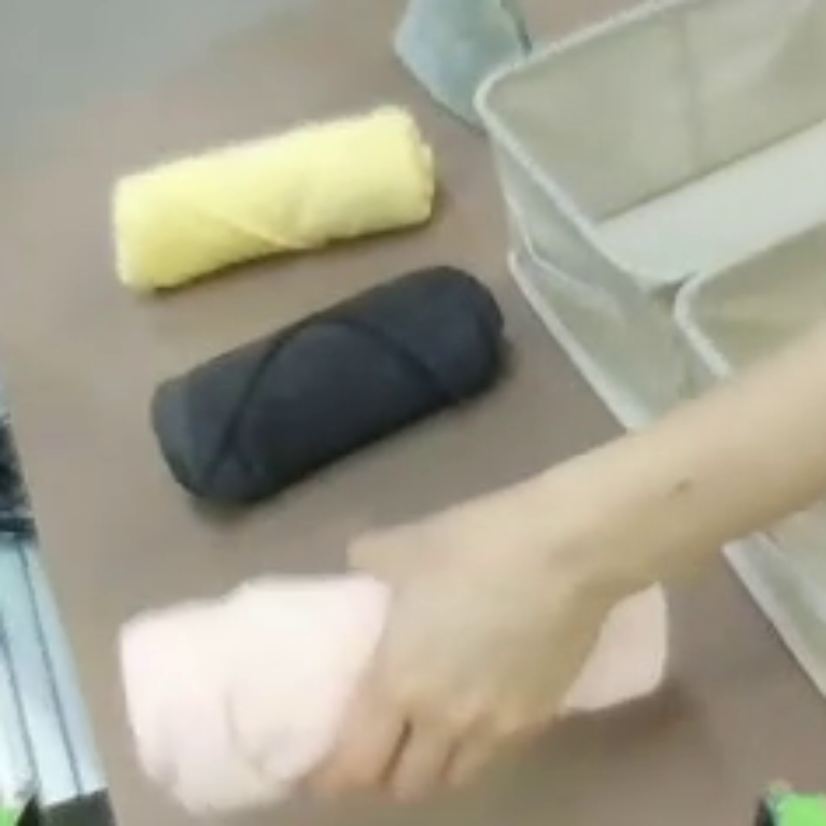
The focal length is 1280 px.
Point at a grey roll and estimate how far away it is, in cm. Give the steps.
Pixel: (400, 351)
Edges: (170, 461), (495, 304)
Span in the image = √((495 - 170)² + (461 - 304)²) = 361 px
Real span ≈ 20.7 cm
Distance from the camera = focal length × real span / span in the image = 1280 × 20.7 / 361 = 73.4 cm
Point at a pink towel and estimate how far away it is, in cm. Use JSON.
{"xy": [239, 680], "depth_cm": 48.6}
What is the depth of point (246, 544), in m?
0.74
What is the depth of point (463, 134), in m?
0.93
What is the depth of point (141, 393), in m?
0.84
